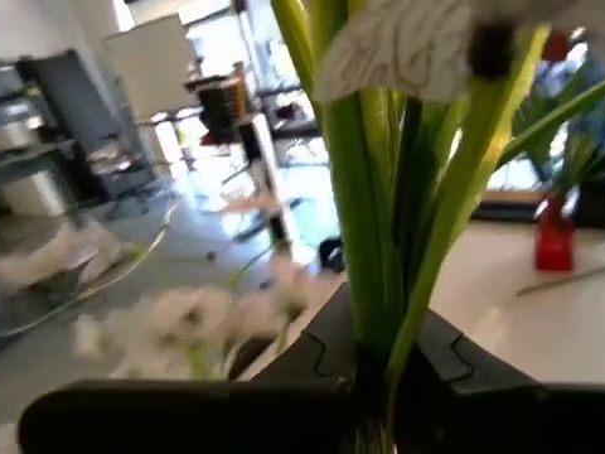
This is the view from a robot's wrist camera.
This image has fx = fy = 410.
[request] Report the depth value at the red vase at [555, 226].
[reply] The red vase at [555, 226] sits 57.2 cm from the camera.
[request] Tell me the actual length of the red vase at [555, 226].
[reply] A ruler laid along the red vase at [555, 226] would read about 10.8 cm.
